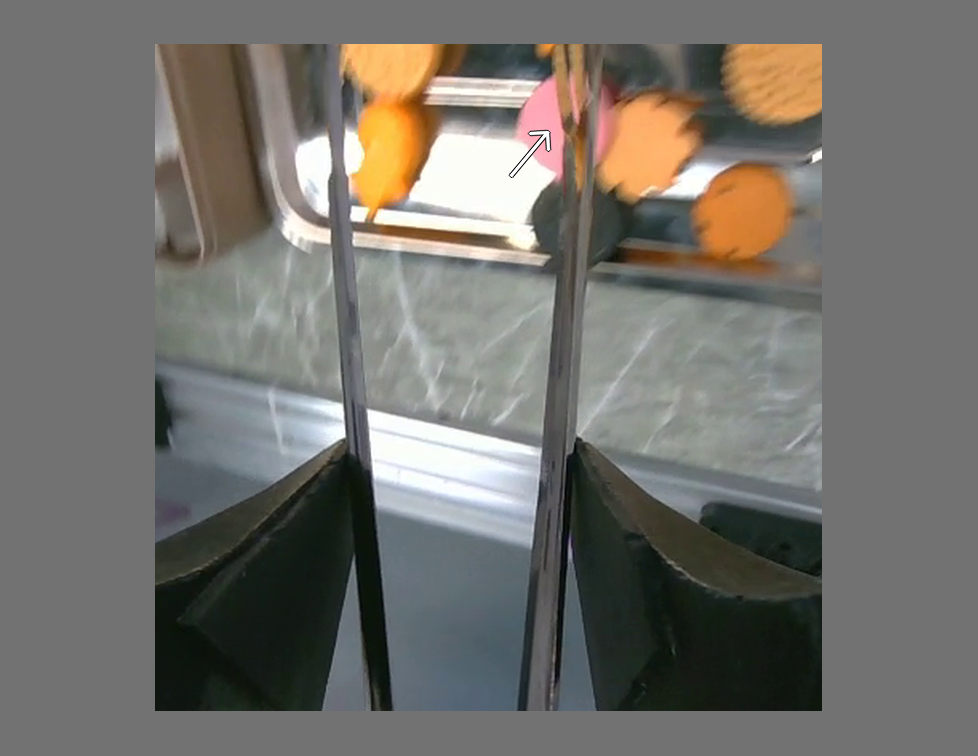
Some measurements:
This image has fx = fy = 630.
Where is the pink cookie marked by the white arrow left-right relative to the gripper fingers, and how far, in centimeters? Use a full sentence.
The off-center distance of the pink cookie marked by the white arrow from the gripper centerline is 3.2 cm to the right.
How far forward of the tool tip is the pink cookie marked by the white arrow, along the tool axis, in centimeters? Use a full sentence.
The forward distance from the fingertips along the approach axis to the pink cookie marked by the white arrow is 18.7 cm.
